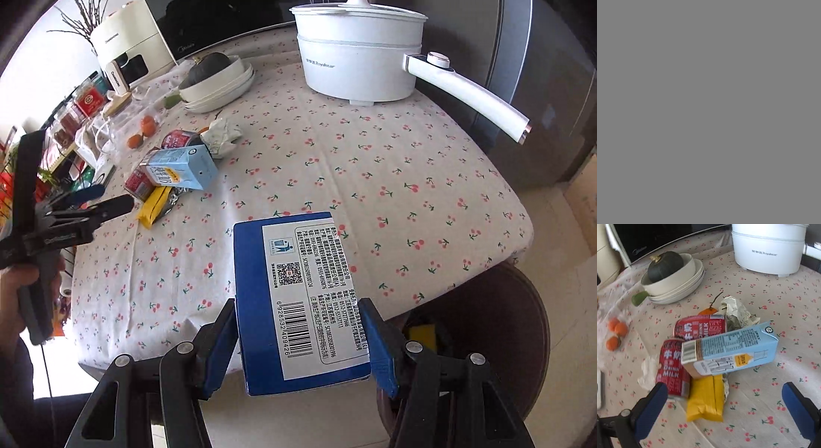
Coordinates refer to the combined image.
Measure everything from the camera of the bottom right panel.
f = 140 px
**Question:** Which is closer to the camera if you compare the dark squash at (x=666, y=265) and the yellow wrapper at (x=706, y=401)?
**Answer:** the yellow wrapper

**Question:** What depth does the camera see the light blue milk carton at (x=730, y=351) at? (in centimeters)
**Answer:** 15.2 cm

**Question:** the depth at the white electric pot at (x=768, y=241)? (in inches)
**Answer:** 9.7 in

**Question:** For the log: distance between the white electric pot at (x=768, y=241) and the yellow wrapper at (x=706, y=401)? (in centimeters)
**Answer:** 36.0 cm

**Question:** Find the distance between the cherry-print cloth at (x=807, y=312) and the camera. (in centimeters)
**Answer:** 25.3 cm

